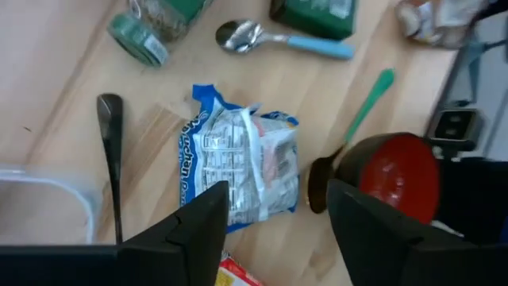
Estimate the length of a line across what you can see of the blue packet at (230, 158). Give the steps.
Actual size ≈ 10.3 cm
Edges: (178, 158), (298, 158)
Apparent size = 298 - 178 = 120 px
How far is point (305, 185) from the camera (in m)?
0.28
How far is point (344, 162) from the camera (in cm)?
25.3
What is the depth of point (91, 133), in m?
0.20
